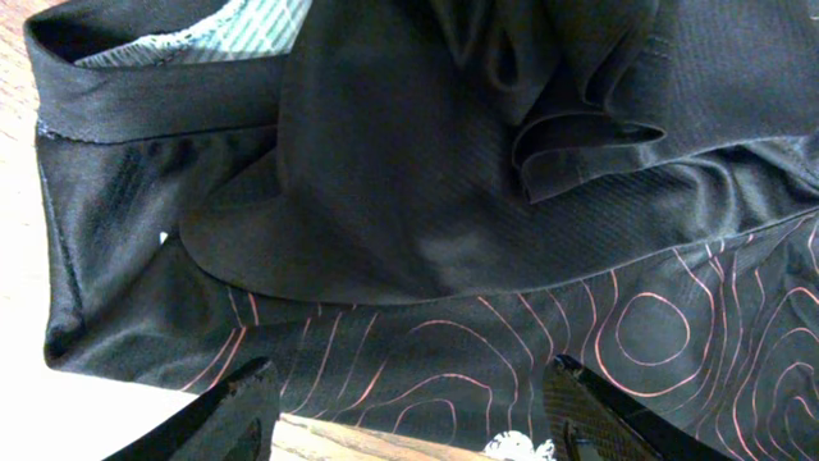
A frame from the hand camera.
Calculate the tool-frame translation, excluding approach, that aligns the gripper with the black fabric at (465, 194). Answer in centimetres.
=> You'd move 1.5 centimetres to the right and 3.1 centimetres up.
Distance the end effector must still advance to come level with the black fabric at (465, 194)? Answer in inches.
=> Around 1.4 inches forward.
